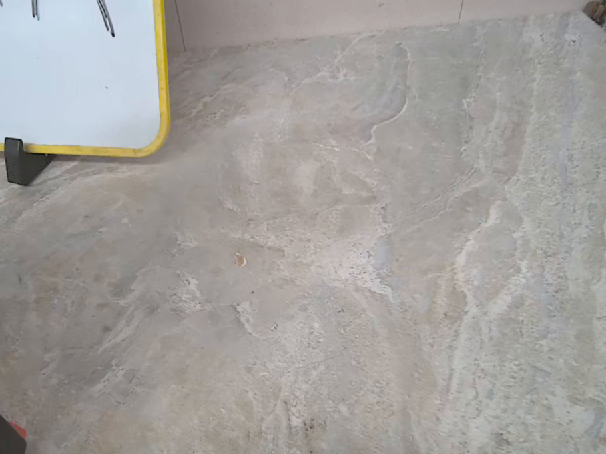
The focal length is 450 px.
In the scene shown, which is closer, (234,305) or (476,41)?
(234,305)

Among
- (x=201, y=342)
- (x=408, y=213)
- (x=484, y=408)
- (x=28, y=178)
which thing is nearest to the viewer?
(x=484, y=408)

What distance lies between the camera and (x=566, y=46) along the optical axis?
0.461 metres

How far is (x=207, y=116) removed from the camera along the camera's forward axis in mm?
406

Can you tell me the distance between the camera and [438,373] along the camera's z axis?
0.734ft

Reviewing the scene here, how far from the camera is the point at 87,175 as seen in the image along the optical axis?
0.351 meters

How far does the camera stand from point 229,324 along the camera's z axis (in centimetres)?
24.8

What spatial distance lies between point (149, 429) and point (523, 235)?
242 millimetres

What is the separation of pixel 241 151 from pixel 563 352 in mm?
254

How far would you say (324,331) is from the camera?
24.3 centimetres

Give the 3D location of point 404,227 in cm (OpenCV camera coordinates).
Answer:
(6.4, 0.2, 29.9)

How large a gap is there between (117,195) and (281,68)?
0.698ft

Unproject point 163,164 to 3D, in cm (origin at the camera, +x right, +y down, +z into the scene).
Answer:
(-11.3, -4.5, 35.9)

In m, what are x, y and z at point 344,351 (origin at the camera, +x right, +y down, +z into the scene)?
(0.021, 0.062, 0.234)

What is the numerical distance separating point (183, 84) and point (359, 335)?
0.318m

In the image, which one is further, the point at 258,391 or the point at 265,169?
the point at 265,169

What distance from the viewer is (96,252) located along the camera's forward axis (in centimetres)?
29.2

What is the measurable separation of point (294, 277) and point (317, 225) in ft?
0.151

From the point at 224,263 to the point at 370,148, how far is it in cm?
15.0

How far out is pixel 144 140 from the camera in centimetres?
33.5

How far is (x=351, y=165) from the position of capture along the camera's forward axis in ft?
1.139

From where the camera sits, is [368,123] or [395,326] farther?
[368,123]

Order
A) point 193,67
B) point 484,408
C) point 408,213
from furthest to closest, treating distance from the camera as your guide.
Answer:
point 193,67, point 408,213, point 484,408
